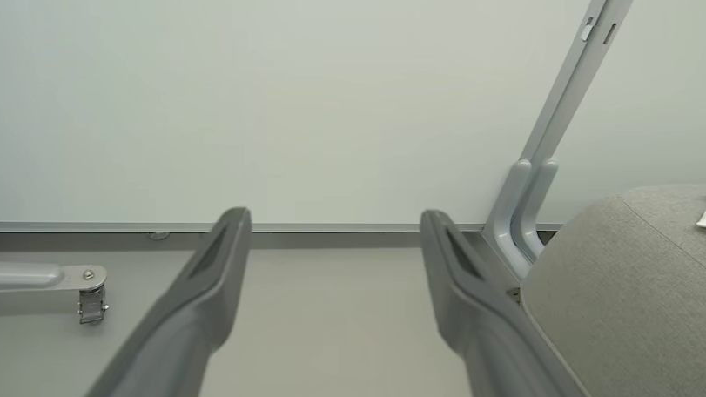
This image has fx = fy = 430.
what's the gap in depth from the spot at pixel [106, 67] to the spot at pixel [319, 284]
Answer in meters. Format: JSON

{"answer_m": 0.234}

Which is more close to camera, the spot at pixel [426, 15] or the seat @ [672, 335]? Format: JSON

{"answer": "seat @ [672, 335]"}

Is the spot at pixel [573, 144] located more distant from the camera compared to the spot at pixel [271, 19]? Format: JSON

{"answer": true}

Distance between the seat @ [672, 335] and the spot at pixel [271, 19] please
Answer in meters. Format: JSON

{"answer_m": 0.603}

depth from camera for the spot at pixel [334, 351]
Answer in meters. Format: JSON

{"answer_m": 0.662}

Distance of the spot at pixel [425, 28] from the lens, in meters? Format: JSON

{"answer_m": 0.636}

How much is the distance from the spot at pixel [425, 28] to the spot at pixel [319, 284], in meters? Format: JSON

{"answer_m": 0.462}

